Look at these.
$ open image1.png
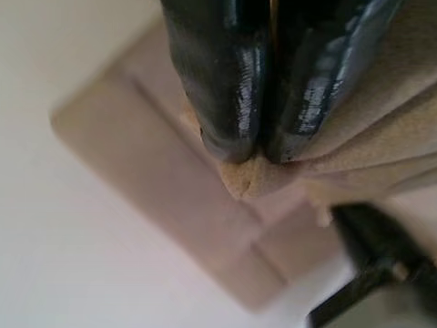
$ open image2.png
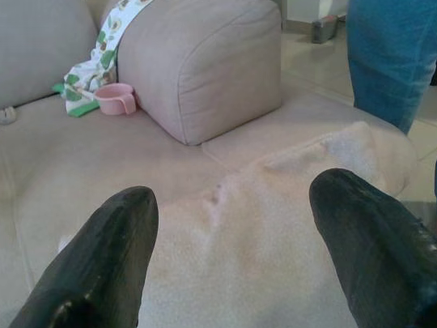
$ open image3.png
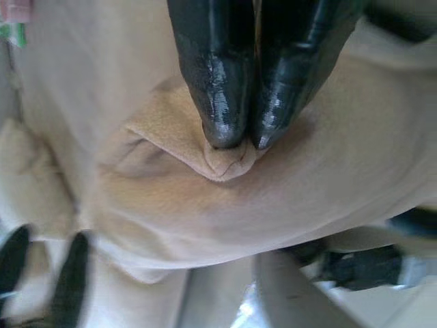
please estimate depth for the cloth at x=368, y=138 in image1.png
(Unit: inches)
3.9 inches.
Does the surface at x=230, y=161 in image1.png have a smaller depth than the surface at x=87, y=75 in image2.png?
Yes.
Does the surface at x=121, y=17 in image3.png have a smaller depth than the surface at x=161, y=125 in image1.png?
Yes.
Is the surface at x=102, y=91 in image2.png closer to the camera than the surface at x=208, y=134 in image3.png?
No.
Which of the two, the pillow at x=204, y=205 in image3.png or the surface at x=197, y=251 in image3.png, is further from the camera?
The surface at x=197, y=251 in image3.png.
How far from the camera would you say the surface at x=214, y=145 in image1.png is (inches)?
3.2 inches.
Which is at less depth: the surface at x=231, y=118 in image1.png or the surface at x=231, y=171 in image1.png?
The surface at x=231, y=118 in image1.png.
